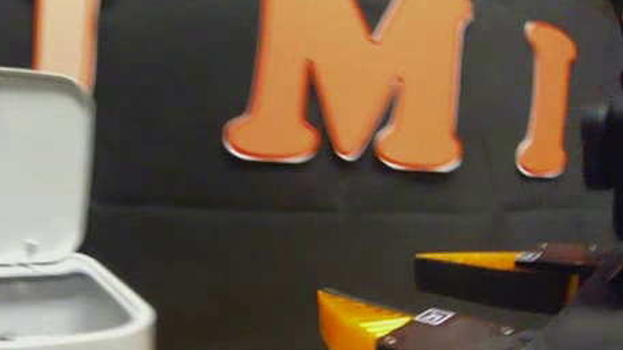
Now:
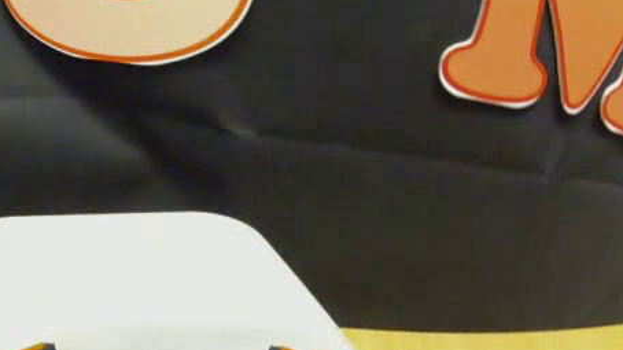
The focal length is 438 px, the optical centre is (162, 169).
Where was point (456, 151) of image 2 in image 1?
[252, 202]
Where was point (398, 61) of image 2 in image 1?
[195, 139]
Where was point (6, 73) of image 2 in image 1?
out of view
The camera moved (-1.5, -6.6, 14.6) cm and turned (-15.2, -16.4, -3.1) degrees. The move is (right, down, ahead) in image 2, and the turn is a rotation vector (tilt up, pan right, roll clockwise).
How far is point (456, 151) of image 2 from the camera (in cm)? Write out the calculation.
In image 1: (252, 202)
Lens distortion: too large to triangulate
Estimated depth ≈ 37.4 cm
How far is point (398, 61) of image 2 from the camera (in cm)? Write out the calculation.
In image 1: (195, 139)
Lens distortion: too large to triangulate
Estimated depth ≈ 35.0 cm
